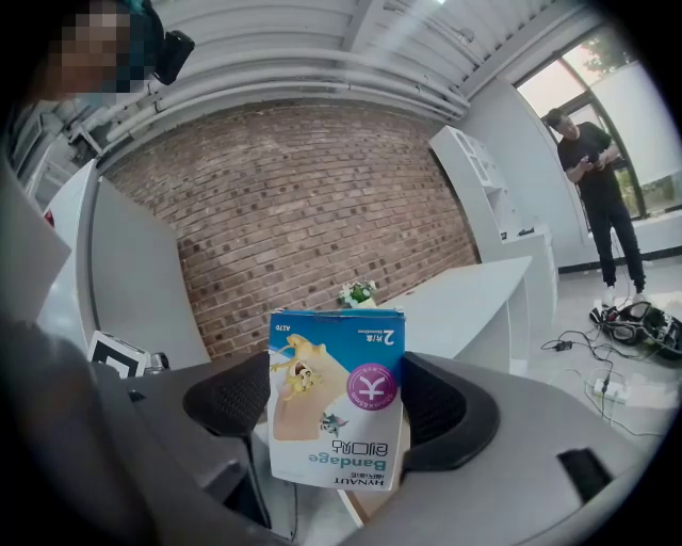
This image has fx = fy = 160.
depth from camera for pixel <360, 207>
I need it in centimeters. Depth: 97.1 cm.
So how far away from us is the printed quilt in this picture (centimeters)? I can't tell, because I don't see any printed quilt.
Along the viewing direction, how far away is pixel <476, 240> (centimeters)? Roughly 123.1 cm from the viewpoint.
Find a bandage box and give the pixel. <339, 398>
